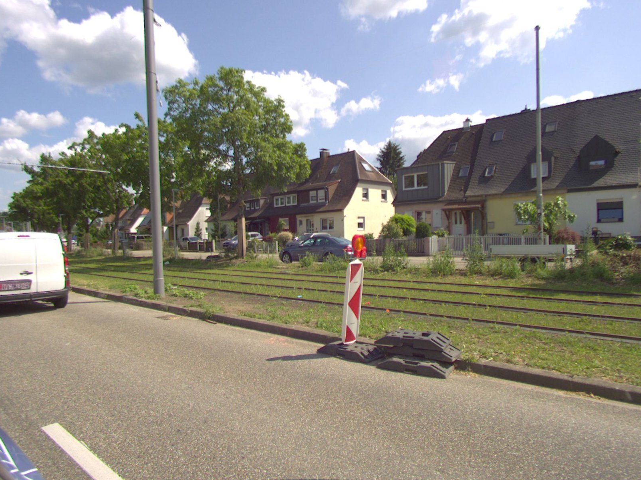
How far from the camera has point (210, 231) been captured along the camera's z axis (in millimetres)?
51261

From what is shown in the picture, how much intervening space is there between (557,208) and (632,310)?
14.8 meters

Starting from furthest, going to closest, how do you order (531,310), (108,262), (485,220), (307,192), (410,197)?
(307,192) > (108,262) > (410,197) > (485,220) > (531,310)

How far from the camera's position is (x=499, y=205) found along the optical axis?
26.7m

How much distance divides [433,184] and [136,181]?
2280cm

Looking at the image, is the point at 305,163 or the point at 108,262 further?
the point at 108,262

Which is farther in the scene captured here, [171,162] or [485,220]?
[171,162]

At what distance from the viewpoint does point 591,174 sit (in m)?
24.1

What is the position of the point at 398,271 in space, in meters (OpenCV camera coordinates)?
(2.98, 1.16, 15.40)

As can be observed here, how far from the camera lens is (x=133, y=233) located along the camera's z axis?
77617 millimetres

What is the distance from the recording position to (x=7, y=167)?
29.8 m

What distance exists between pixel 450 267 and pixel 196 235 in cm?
4796

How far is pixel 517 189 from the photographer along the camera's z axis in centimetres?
2618

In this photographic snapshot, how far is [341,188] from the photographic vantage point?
125 ft

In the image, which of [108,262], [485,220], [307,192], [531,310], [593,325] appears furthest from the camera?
[307,192]

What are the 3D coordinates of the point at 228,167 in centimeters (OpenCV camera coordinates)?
(-592, -459, 2573)

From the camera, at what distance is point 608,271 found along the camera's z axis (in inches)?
445

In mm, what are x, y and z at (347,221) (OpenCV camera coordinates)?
(2430, -1589, 35750)

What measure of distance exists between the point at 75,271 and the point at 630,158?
2793 centimetres

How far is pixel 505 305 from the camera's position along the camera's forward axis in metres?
8.89

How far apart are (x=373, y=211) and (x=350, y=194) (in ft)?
10.9

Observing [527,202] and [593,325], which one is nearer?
[593,325]

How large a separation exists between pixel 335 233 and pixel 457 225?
36.5 feet
